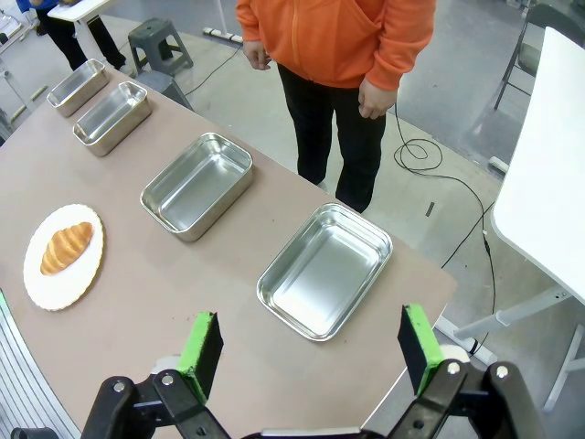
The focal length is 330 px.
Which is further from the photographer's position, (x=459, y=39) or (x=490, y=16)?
(x=490, y=16)

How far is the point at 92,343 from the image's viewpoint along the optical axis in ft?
1.532

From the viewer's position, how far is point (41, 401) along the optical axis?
537mm

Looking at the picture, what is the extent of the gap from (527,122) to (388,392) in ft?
2.222

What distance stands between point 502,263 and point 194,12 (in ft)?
10.369

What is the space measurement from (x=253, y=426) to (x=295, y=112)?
0.999 metres

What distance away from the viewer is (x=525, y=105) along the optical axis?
1.813 meters

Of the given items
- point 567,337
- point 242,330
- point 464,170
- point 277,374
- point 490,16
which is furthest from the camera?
point 490,16

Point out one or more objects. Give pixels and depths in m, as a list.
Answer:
- container [324,269]: 0.504 m

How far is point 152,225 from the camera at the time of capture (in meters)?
0.558

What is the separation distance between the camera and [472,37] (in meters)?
2.155

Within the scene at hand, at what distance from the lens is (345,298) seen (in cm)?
48.1

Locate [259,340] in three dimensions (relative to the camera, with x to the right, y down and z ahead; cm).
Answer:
(-4.9, 16.6, 45.9)

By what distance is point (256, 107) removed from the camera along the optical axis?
1.921 meters

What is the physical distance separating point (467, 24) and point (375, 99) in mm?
2510

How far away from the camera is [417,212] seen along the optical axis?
60.10 inches

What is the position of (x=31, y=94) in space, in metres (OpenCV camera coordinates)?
(-2.408, -1.210, 2.179)

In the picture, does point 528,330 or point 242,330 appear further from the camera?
point 528,330
